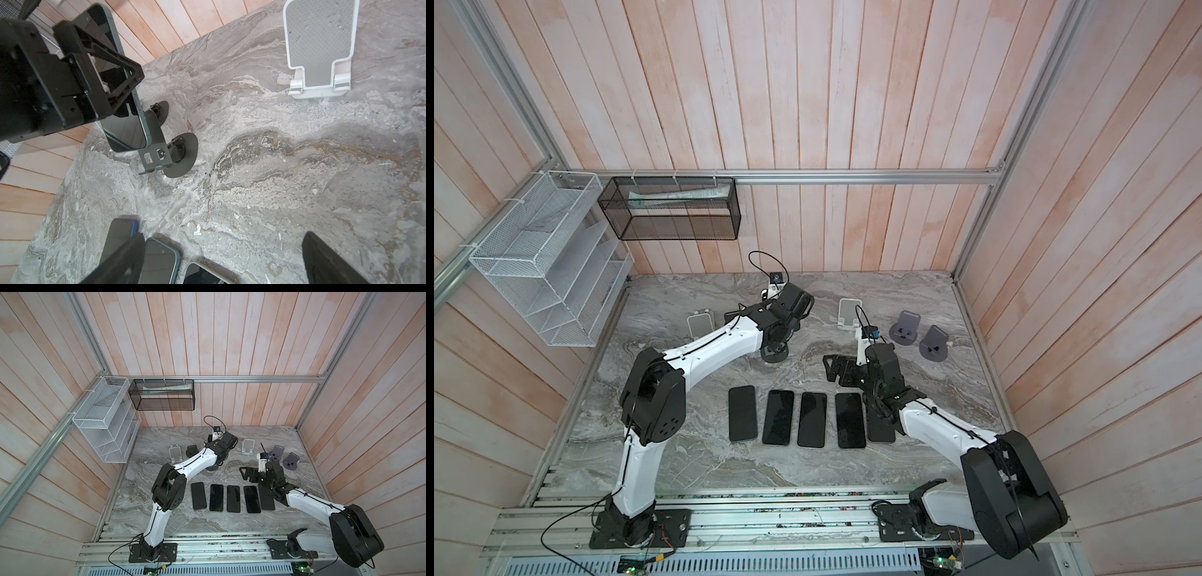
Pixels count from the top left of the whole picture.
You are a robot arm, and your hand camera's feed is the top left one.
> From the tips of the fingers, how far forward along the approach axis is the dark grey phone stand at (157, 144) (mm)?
157 millimetres more.
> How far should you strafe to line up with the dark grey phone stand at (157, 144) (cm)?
Probably 9.2 centimetres left.
